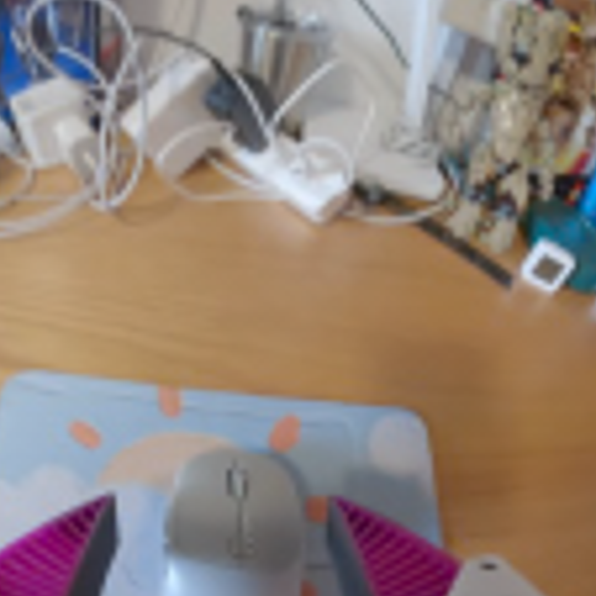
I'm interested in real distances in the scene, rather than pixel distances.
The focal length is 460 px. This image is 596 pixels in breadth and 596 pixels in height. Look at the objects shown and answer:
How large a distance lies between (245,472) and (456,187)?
39.7 cm

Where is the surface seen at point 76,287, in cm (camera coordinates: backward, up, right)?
(-31.9, 1.0, -16.5)

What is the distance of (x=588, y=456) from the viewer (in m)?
0.333

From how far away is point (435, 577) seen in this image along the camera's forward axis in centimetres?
9.8

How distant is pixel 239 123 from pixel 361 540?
1.121 feet

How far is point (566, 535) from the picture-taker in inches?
11.05

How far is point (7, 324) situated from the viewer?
0.284 m

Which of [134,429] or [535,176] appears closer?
[134,429]

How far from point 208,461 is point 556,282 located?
40.5cm

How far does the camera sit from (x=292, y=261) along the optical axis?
38.7 centimetres

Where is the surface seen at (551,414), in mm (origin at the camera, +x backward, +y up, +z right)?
(-351, -95, 227)

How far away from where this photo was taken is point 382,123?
53.6cm

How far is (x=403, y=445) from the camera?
29.3 cm

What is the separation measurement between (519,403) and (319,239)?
0.226 meters

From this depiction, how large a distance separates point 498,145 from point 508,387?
246mm

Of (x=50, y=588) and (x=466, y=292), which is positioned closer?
(x=50, y=588)

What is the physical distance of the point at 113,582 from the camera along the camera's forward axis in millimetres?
197

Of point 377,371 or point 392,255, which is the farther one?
point 392,255

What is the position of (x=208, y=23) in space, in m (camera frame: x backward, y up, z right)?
(-0.455, 0.316, -0.088)

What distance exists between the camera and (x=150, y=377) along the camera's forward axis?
11.34 inches

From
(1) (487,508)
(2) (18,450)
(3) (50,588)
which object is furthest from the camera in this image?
(1) (487,508)

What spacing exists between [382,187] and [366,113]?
0.471 feet

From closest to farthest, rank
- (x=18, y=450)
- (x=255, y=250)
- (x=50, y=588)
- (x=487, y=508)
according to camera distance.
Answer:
(x=50, y=588), (x=18, y=450), (x=487, y=508), (x=255, y=250)
